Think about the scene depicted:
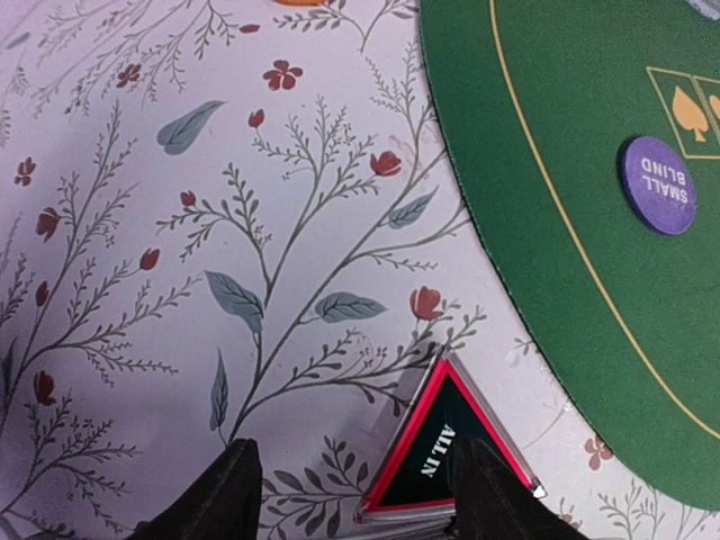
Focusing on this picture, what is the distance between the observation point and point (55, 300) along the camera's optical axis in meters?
0.130

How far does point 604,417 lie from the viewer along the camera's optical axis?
0.119 meters

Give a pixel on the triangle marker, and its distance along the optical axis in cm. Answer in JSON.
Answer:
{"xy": [444, 449], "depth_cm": 11.5}

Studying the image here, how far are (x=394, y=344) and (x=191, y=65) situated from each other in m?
0.149

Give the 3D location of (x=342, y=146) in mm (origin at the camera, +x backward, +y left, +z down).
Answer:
(-140, 5, -45)

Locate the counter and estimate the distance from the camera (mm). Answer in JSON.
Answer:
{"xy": [168, 280], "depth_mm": 131}

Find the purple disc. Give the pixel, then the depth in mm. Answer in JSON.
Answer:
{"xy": [658, 186], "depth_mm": 131}

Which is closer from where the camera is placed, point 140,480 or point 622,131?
point 140,480

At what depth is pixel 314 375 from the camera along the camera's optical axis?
0.411 ft

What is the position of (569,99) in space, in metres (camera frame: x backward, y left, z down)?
(-0.142, -0.095, -0.074)

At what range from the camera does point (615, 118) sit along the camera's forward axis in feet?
0.462

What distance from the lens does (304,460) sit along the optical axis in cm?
12.0

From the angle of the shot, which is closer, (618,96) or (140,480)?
(140,480)

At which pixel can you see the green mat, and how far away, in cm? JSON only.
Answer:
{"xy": [585, 90], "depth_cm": 14.3}

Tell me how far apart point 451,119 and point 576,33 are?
0.324ft

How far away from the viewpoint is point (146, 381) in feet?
0.408

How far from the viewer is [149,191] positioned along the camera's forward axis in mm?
138

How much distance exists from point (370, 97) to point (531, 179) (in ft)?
0.234

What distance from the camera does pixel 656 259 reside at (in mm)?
129

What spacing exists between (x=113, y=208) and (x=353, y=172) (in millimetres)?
101
